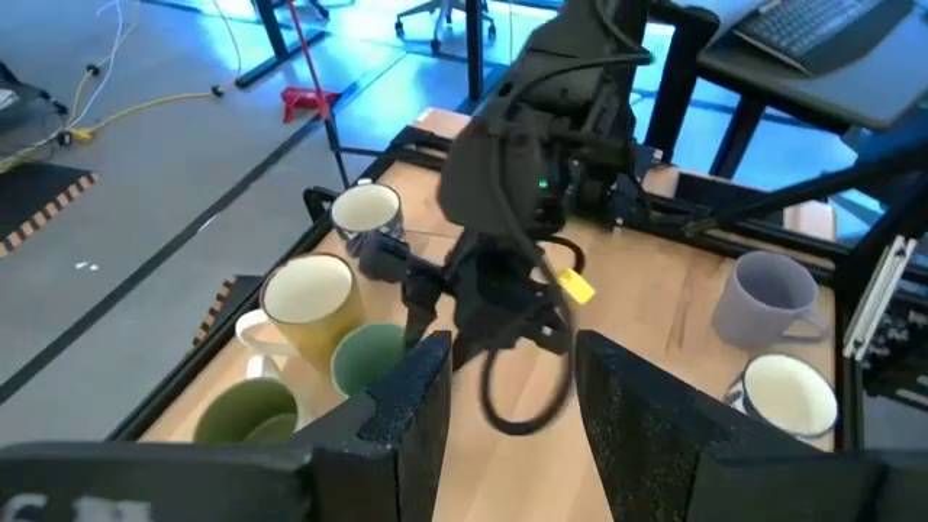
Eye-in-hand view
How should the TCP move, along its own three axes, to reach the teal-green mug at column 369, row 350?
left 11.1 centimetres / down 18.4 centimetres / forward 31.5 centimetres
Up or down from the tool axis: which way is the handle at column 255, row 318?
down
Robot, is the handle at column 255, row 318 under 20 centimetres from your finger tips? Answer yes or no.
no
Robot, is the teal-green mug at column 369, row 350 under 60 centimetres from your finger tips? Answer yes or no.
yes
